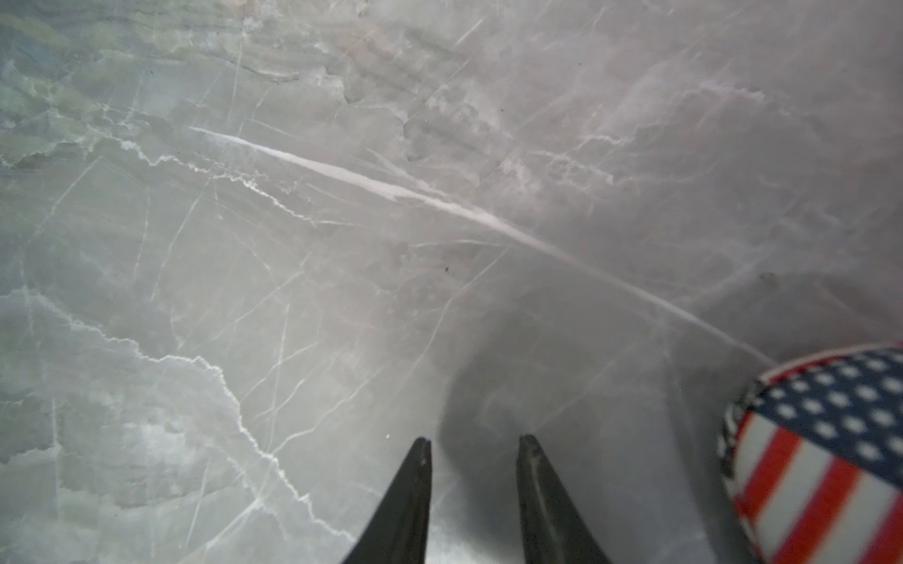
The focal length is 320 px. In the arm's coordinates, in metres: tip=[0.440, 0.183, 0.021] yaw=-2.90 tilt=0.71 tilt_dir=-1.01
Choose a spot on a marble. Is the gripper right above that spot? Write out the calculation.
Marble: pixel (362, 226)
Spot straight below the gripper: (472, 447)
Offset right in the image ≈ -0.044 m
Offset up in the image ≈ 0.073 m
Image right, in the arm's axes = (cos(yaw), sin(yaw)) = (cos(-2.90), sin(-2.90)) = (-0.971, -0.239)
Image up, in the arm's axes = (-sin(yaw), cos(yaw)) = (0.239, -0.971)
Move = offset right × image right + offset up × image up = -0.044 × (-0.971, -0.239) + 0.073 × (0.239, -0.971) = (0.060, -0.060) m
Target = tip + move = (0.440, 0.183) + (0.060, -0.060) = (0.500, 0.123) m
Distance to move = √(0.060² + (-0.060)²) = 0.085 m
Lined up (within 0.02 m)? 0.085 ≥ 0.02, so no
